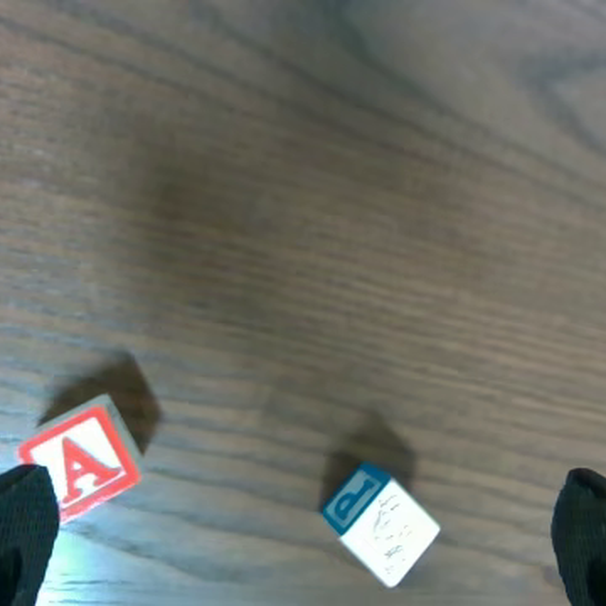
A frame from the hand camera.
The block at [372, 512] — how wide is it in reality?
~0.039m.

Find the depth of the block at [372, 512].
~0.209m.

